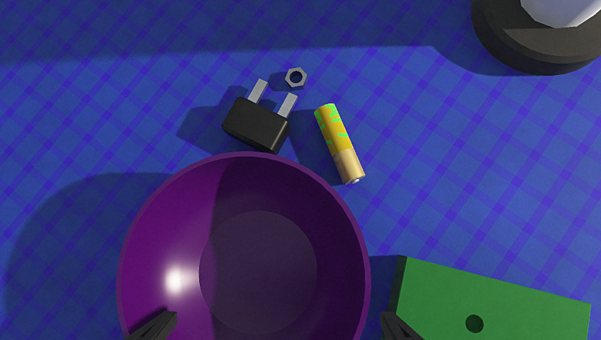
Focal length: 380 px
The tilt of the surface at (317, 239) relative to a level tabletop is 36°.
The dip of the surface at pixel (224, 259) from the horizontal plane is 0°.
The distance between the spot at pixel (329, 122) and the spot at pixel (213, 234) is 4 in.
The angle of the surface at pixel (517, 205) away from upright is 90°.
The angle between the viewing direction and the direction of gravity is 12°.
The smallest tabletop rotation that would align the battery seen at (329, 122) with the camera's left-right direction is 69°.
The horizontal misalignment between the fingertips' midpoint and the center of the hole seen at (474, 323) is 4 in.
